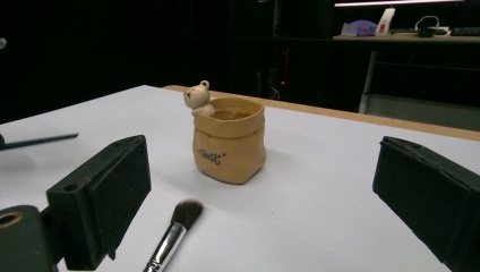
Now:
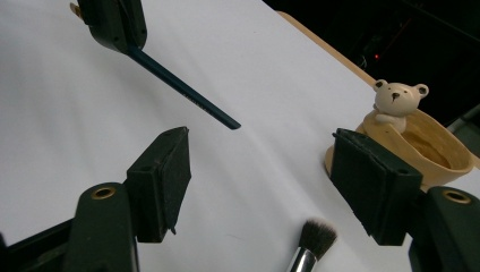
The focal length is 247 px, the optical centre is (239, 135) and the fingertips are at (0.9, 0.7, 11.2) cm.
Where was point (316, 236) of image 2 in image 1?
[179, 210]
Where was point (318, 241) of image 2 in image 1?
[182, 213]
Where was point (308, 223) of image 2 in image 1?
[176, 207]
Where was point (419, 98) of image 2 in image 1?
[206, 89]
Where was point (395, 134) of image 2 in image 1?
[204, 117]
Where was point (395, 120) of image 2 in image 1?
[202, 109]
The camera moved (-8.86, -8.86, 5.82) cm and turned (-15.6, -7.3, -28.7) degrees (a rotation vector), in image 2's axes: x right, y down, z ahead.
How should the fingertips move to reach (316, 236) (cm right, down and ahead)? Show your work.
In image 1: (179, 210)
Lens distortion: small
With the camera's turn undone = (179, 210) rotated by (15.6, 7.3, 28.7) degrees = (201, 114)
Parallax in y = 114 - 236 = -122 px
Pixels from centre = 114 - 135 = -21 px
Depth = (focal length * move down - pixels from centre * move ahead) / parallax = (247 * (-8.86) - (-21) * 5.82) / (-122) = (-2188.42 - (-122.22)) / (-122) = -2066.2 / (-122) = 16.9 cm
Right of the camera = (x - centre x) * depth / focal length = (316 - 239) * 16.9 / 247 = 5.3 cm
Down from the camera = (y - centre y) * depth / focal length = (236 - 135) * 16.9 / 247 = 6.9 cm
Offset = (right, down, depth) - fingertips = (5.3, 6.9, 16.9) - (0.9, 0.7, 11.2) = (4.4, 6.2, 5.7) cm
If I closed now, would that point be between the fingertips? no
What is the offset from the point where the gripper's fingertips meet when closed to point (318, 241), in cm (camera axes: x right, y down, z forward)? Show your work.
In image 1: (182, 213)
Lens distortion: small
With the camera's turn undone = (182, 213) rotated by (15.6, 7.3, 28.7) degrees = (202, 118)
Parallax in y = 118 - 241 = -123 px
Pixels from centre = 118 - 135 = -17 px
Depth = (focal length * move down - pixels from centre * move ahead) / parallax = (247 * (-8.86) - (-17) * 5.82) / (-123) = (-2188.42 - (-98.94)) / (-123) = -2089.48 / (-123) = 17.0 cm
Right of the camera = (x - centre x) * depth / focal length = (318 - 239) * 17.0 / 247 = 5.4 cm
Down from the camera = (y - centre y) * depth / focal length = (241 - 135) * 17.0 / 247 = 7.3 cm
Offset = (right, down, depth) - fingertips = (5.4, 7.3, 17.0) - (0.9, 0.7, 11.2) = (4.5, 6.6, 5.8) cm
If I closed now, would that point be between the fingertips? no
